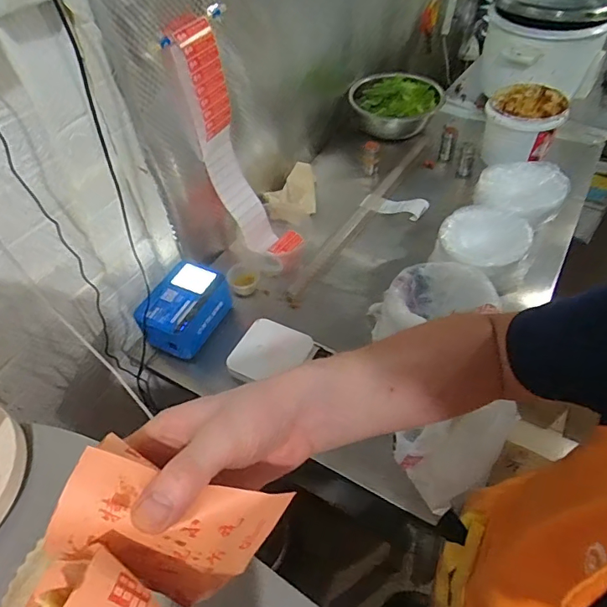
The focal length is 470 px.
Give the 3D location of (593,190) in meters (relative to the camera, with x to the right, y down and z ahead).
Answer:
(0.712, -0.277, 1.150)

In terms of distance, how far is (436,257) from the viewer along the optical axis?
947mm

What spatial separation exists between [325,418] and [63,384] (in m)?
0.736

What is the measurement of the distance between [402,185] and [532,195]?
31.7cm

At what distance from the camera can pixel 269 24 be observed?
41.21 inches

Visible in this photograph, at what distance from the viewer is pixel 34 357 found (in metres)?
0.813

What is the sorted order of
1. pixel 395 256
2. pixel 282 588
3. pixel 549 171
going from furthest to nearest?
pixel 395 256, pixel 549 171, pixel 282 588

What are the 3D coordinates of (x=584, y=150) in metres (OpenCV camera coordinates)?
(0.640, -0.348, 1.063)

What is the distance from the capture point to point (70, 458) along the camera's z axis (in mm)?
557

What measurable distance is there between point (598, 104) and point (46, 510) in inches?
53.28

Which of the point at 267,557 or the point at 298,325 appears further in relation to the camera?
the point at 267,557

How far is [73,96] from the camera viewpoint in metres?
0.670

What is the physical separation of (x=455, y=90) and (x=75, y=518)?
1359 millimetres

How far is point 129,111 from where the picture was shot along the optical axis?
75.0 cm

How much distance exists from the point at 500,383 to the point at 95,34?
681 mm

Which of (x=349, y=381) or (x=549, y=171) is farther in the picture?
(x=549, y=171)

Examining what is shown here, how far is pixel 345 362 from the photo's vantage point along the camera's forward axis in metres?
0.350

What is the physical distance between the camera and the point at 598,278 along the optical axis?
1.330 metres

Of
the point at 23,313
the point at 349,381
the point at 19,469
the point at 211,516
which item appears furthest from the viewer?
the point at 23,313

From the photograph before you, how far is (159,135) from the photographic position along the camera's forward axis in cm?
83.4

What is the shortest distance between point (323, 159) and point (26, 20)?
0.807 metres

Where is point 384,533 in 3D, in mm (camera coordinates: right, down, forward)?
(197, 560, 1138)

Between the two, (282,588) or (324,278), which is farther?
(324,278)
